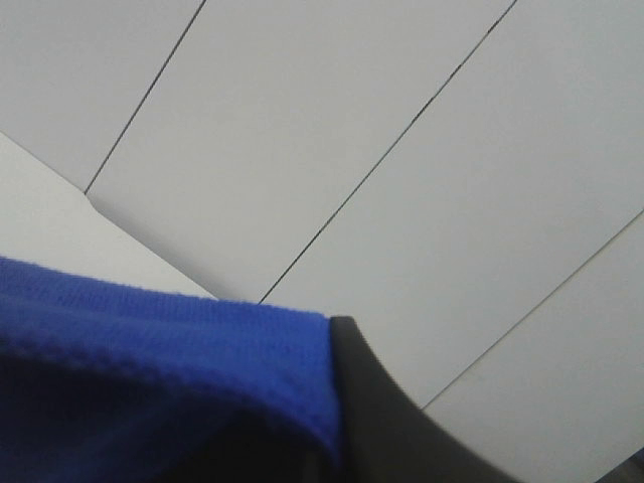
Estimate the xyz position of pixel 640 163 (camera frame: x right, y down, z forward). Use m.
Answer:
(0.431, -0.082, 0.689)

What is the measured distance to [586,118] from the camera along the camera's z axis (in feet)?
2.202

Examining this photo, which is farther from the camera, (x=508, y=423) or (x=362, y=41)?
(x=508, y=423)

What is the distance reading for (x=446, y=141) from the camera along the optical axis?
2.282 feet

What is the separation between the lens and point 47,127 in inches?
29.32

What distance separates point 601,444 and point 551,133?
0.564 m

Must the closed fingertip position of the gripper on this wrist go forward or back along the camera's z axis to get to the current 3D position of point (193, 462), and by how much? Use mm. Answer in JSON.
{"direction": "back", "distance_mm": 56}

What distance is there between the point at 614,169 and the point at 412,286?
325 mm

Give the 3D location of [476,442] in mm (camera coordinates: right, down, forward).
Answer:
(275, 388, 905)

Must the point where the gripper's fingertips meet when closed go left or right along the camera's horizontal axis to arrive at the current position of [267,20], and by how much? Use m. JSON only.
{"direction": "left", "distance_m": 0.071}

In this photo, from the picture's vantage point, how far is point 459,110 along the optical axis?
0.677m

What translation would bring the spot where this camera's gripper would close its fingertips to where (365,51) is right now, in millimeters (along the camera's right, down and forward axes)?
(57, -256, 538)

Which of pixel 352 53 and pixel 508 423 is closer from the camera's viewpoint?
pixel 352 53

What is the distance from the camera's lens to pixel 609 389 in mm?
831

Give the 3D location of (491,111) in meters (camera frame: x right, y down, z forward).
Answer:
(0.226, -0.151, 0.676)

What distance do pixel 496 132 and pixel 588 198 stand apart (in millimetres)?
165

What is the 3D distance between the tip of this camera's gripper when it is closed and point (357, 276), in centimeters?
67.7

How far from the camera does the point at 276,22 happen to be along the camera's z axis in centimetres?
65.6

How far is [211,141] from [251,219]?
0.431ft

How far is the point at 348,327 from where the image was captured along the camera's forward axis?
110mm

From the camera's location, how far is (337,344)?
10.1 cm

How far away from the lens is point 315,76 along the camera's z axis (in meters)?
0.677

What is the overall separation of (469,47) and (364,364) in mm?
634

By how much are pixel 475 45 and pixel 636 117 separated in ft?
0.768
